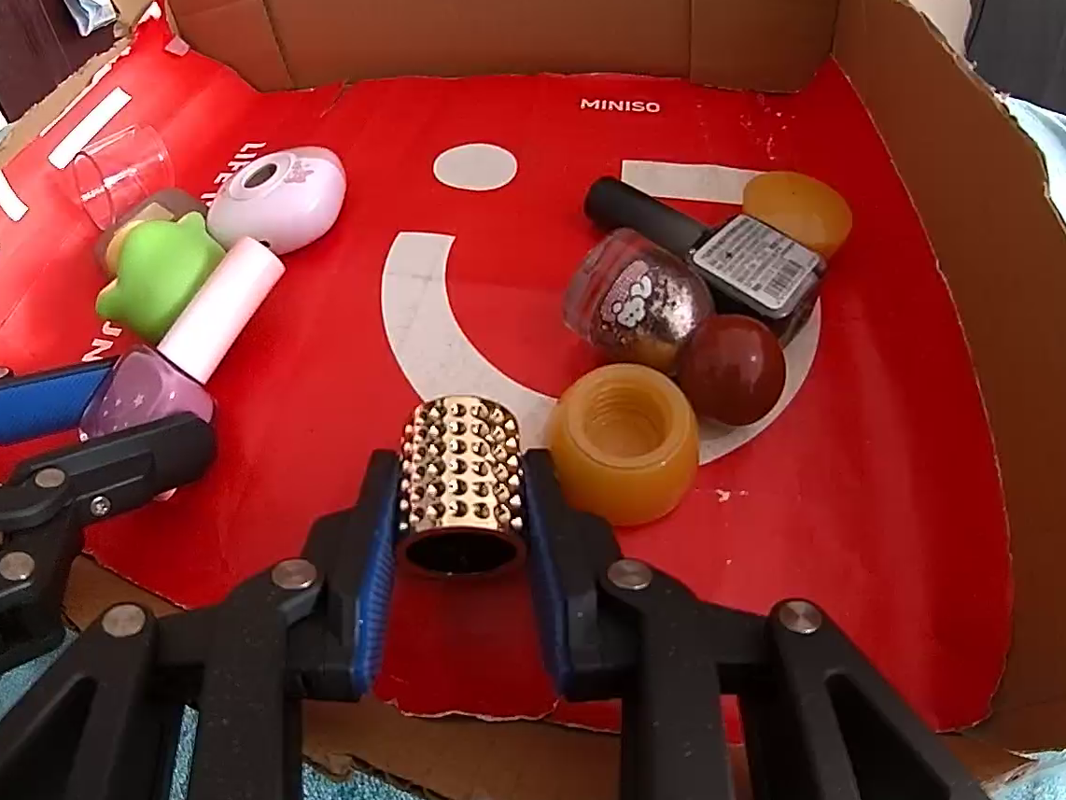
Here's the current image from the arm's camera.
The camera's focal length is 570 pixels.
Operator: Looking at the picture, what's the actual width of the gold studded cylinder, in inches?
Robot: 0.9 inches.
